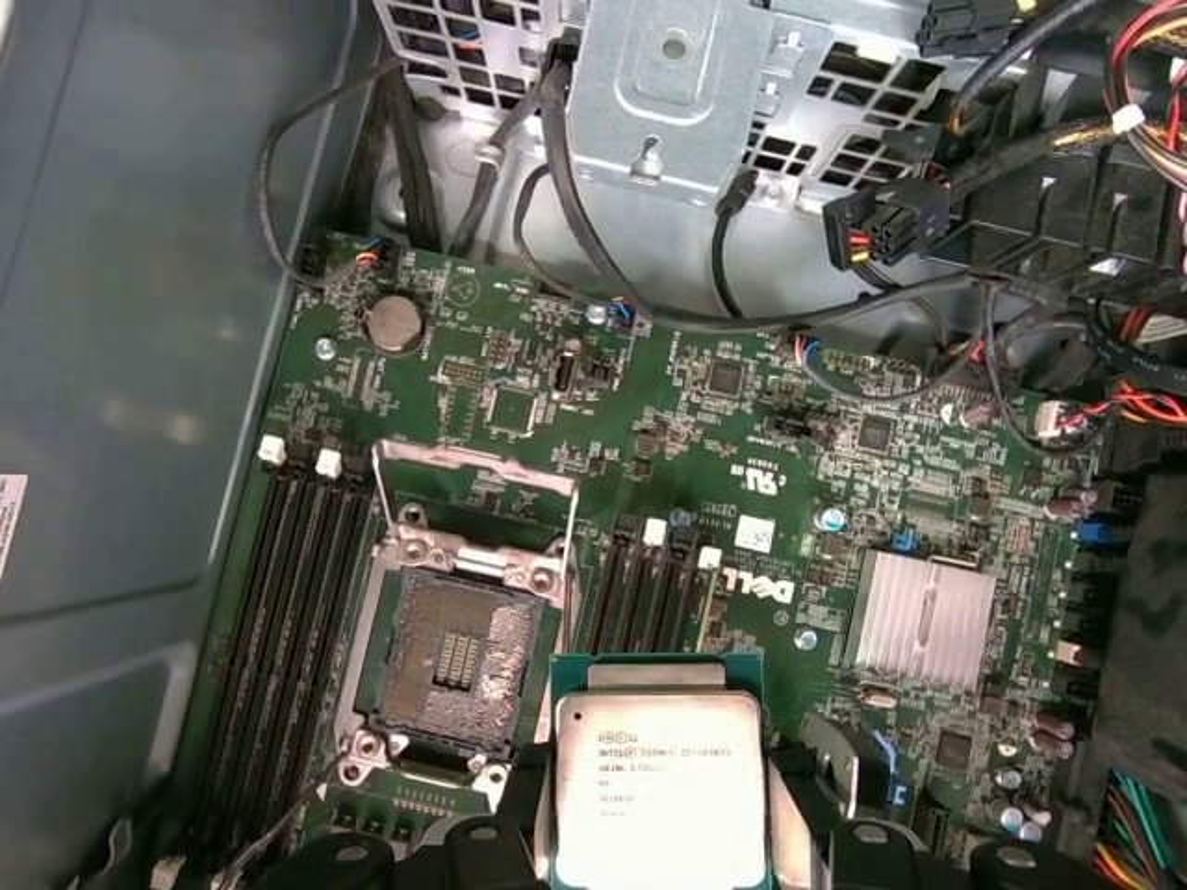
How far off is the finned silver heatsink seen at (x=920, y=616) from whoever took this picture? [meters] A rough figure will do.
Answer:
0.26 m from the camera.
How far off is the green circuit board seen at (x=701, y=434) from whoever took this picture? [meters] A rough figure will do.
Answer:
0.27 m from the camera.
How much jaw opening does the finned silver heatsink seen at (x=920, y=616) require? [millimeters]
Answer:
The finned silver heatsink seen at (x=920, y=616): about 45 mm.
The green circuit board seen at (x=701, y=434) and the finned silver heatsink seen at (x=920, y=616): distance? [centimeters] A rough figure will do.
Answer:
roughly 10 cm
